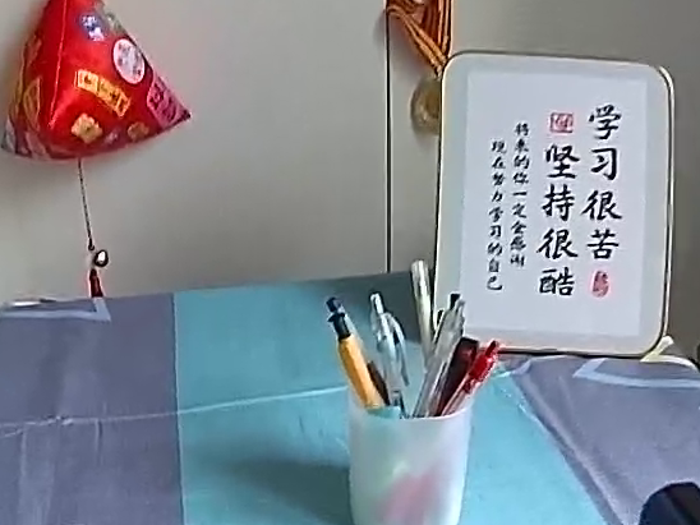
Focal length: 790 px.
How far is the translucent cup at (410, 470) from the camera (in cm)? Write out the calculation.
Physical size ≈ 6.5 cm
Opposite edges: (349, 467), (465, 474)
Size in pixels = √((465 - 349)² + (474 - 467)²) = 116 px
Depth = focal length · physical size / size in pixels = 790 · 6.5 / 116 = 44.3 cm
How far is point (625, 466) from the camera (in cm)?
48.3
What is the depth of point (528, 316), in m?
0.61
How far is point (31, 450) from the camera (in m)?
0.51
